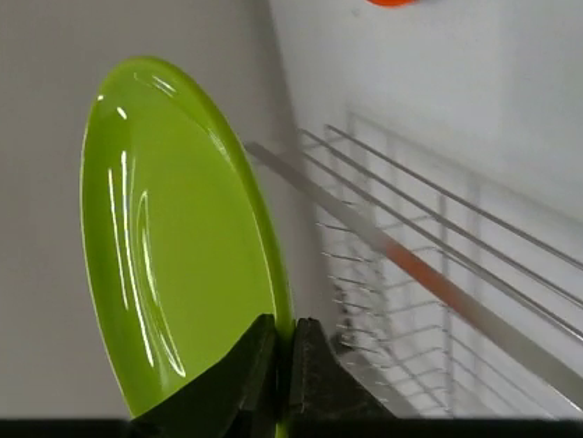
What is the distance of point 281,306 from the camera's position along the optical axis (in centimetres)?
13.0

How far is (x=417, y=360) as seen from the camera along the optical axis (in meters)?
0.631

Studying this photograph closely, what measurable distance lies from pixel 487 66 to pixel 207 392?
1.032 feet

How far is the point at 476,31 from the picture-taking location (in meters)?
0.340

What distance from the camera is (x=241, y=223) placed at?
16.8 centimetres

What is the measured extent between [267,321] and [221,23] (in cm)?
52.0

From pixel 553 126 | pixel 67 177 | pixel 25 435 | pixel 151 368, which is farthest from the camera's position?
pixel 67 177

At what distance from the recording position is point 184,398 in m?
0.087

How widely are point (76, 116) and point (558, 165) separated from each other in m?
0.452

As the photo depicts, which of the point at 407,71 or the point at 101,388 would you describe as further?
the point at 101,388

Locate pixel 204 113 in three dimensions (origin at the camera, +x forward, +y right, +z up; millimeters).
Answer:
(144, -22, 27)

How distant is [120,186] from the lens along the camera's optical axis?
22.2 centimetres

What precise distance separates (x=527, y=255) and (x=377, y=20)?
0.211 m

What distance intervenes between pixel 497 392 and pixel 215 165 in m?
0.431

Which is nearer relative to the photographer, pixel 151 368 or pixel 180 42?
pixel 151 368

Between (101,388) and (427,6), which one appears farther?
(101,388)

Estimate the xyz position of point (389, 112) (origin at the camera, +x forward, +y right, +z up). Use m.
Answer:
(0.467, 0.083, 0.089)

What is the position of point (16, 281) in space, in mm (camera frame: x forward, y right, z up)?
(601, -301, -68)

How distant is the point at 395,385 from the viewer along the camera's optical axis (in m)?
0.746

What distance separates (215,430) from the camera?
2.85 inches

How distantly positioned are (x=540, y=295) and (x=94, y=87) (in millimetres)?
455

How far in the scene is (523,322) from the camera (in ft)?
1.363

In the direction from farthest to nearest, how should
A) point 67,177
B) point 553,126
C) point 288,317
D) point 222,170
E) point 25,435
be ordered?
point 67,177 → point 553,126 → point 222,170 → point 288,317 → point 25,435
